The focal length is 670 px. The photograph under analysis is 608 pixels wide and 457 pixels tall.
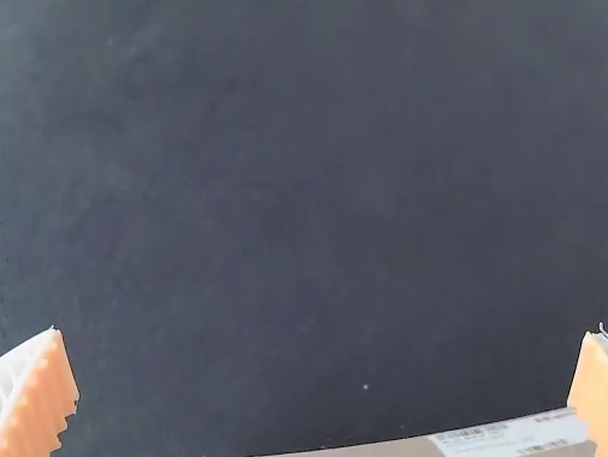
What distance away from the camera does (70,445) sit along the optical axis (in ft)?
1.03

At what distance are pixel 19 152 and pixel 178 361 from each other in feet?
0.65

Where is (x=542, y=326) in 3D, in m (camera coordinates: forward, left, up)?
(0.350, -0.133, -0.055)

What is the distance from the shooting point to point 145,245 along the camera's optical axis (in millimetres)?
381

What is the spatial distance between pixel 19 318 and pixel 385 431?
217 millimetres

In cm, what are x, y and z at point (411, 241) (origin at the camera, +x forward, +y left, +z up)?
(38.1, -6.2, -0.8)

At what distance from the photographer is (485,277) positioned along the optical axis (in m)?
0.37

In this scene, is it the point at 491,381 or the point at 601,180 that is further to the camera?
the point at 601,180

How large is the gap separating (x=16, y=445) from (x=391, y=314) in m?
0.28

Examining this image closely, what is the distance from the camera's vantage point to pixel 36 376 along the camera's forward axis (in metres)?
0.11

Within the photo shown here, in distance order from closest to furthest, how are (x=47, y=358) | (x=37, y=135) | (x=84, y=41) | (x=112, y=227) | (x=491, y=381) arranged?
(x=47, y=358) → (x=491, y=381) → (x=112, y=227) → (x=37, y=135) → (x=84, y=41)

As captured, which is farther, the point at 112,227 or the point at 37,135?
the point at 37,135

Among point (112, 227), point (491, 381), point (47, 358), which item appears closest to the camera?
point (47, 358)

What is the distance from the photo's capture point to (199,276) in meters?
0.37

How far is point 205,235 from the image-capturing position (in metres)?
0.38

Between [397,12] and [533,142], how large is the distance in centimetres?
15.8

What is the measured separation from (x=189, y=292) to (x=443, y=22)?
292 mm

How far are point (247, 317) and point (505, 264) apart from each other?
151 mm

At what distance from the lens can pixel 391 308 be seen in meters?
0.36

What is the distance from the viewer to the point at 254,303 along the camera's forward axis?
1.183 feet

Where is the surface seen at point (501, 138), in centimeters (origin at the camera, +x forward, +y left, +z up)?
(42.5, -13.1, 6.1)

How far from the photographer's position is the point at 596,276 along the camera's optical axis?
1.205ft
